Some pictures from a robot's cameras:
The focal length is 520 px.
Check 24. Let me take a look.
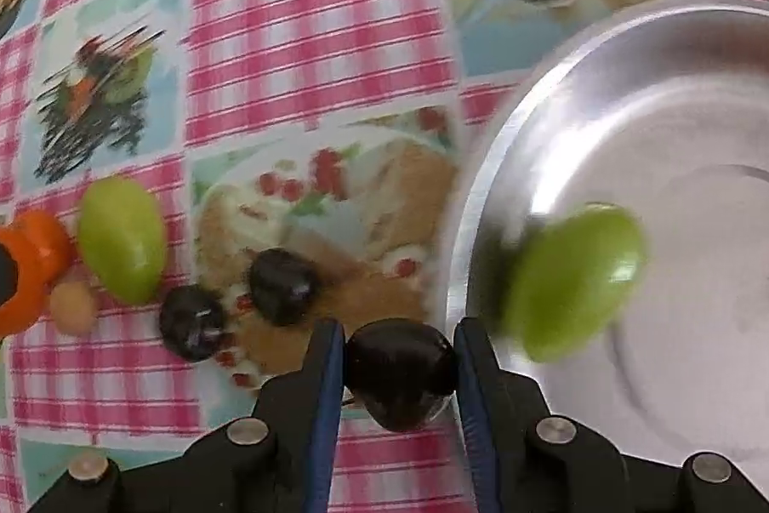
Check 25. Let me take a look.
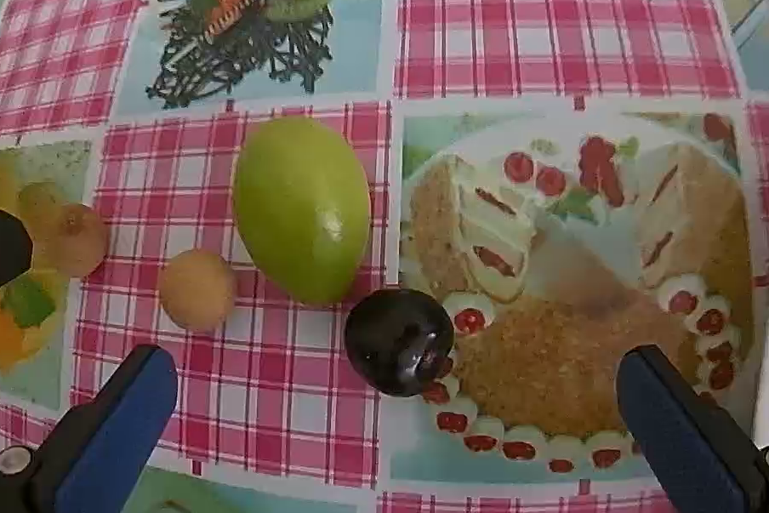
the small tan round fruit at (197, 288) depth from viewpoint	14.7 centimeters
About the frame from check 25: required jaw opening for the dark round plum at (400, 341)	3.0 centimeters
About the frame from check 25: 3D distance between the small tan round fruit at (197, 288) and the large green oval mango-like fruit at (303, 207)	4.5 centimeters
